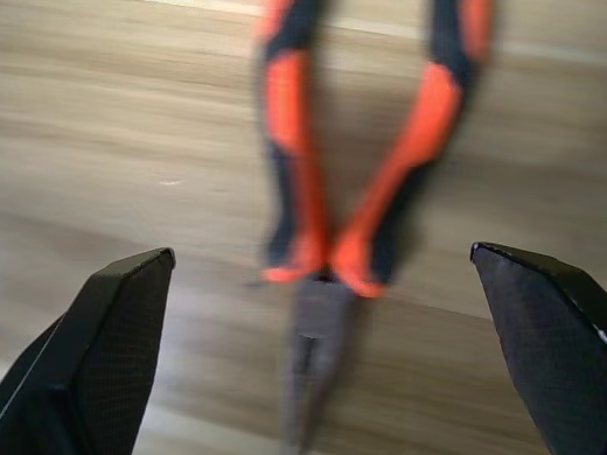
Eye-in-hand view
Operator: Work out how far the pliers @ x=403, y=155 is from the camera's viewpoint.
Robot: 14.5 centimeters.
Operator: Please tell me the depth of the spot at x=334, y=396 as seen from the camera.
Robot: 17.2 centimeters.
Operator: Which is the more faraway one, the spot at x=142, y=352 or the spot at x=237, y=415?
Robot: The spot at x=237, y=415.
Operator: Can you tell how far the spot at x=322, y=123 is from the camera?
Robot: 15.7 centimeters.
